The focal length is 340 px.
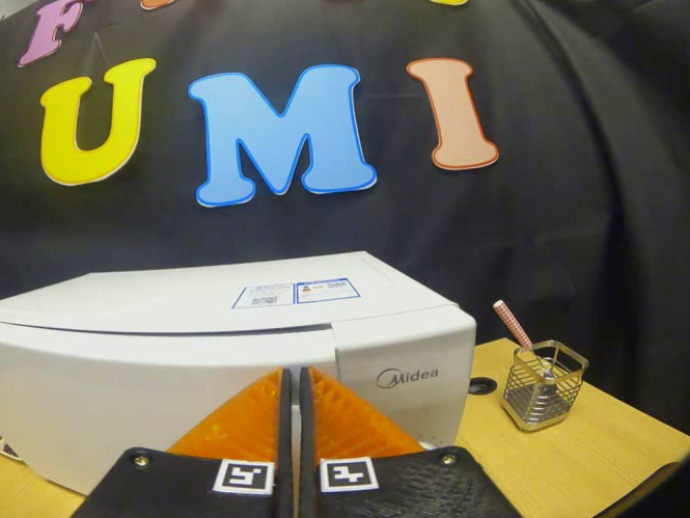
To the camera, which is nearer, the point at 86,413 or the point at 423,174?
the point at 86,413

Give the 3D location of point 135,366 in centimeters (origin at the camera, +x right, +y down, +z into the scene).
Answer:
(-10.2, 6.5, 13.9)

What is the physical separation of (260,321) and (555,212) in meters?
0.663

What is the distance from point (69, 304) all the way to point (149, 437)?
0.530ft

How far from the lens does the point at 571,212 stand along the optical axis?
0.600m

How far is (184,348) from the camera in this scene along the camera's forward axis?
154 mm

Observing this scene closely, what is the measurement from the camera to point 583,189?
0.588 metres

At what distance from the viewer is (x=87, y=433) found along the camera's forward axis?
144 millimetres

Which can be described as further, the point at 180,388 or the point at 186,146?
the point at 186,146

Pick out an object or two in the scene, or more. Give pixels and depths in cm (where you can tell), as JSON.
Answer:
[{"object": "desk", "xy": [589, 461]}, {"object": "microwave", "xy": [164, 358], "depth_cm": 14.2}]

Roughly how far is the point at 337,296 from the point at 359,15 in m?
0.725

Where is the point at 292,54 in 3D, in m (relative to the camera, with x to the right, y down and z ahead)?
(-0.092, -0.467, 0.557)

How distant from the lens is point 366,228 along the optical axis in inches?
24.01

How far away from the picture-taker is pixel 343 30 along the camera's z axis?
0.564 metres

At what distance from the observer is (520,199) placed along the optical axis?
0.620 meters

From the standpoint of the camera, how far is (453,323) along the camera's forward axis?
6.41 inches

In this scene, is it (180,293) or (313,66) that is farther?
(313,66)

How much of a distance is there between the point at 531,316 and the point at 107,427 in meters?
0.741
